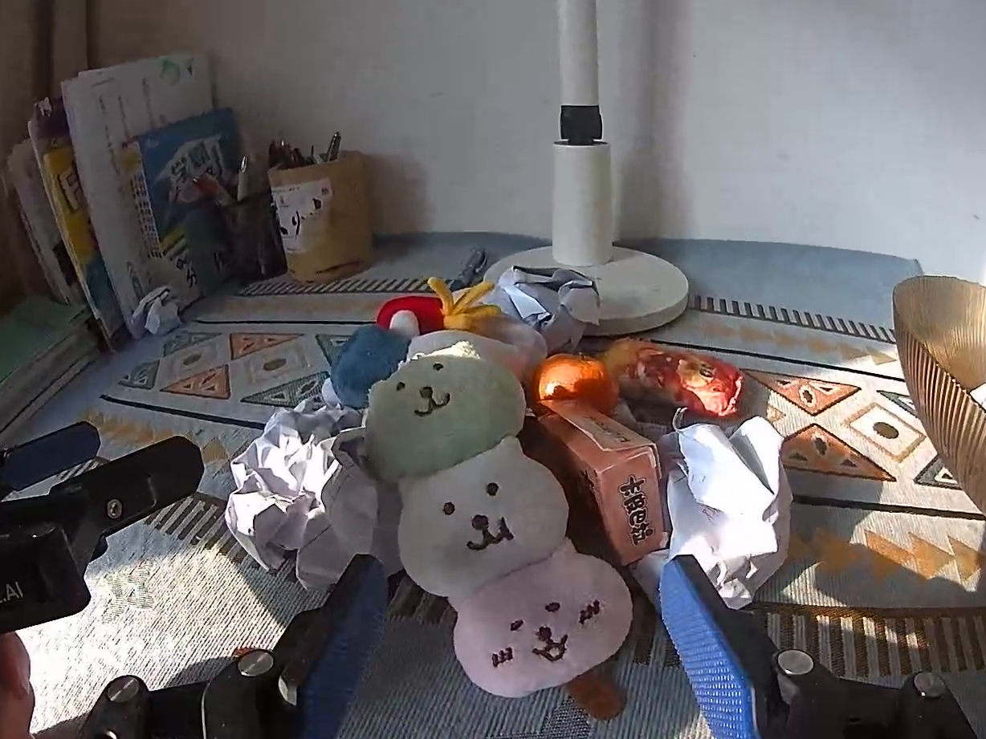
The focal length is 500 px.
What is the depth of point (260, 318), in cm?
39.1
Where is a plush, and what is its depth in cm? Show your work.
Pixel: (489, 516)
Edges: (400, 555), (556, 479)
Span in pixels = √((556 - 400)² + (555 - 479)²) = 174 px
Real span ≈ 5.1 cm
Distance from the camera = focal length × real span / span in pixels = 500 × 5.1 / 174 = 14.7 cm
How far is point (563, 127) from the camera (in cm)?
32.4
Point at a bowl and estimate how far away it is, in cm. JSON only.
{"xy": [930, 309], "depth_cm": 24.0}
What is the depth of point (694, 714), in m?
0.13
